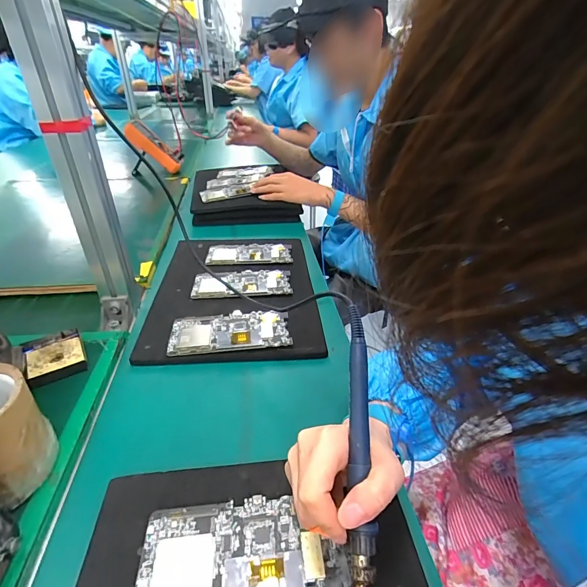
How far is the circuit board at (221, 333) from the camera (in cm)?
46.9
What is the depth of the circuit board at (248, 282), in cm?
57.1
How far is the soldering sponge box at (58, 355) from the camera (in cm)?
41.5
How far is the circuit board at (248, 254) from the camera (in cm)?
65.6
